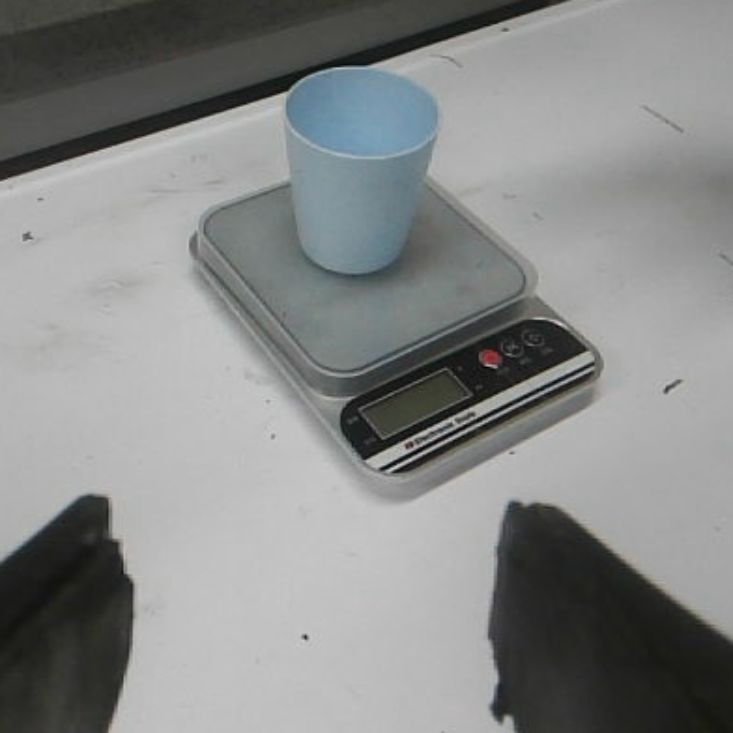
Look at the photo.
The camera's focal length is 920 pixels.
<question>Along the gripper's forward direction, how far do the fingertips have left to the scale seen at column 431, row 361?</question>
<answer>Approx. 0.330 m</answer>
<question>Is the cup seen at column 361, row 124 within a radius of 0.49 m around the gripper fingertips?</question>
<answer>Yes</answer>
<question>For alignment with the scale seen at column 431, row 361, is a left correction of the hand required?</question>
<answer>No</answer>
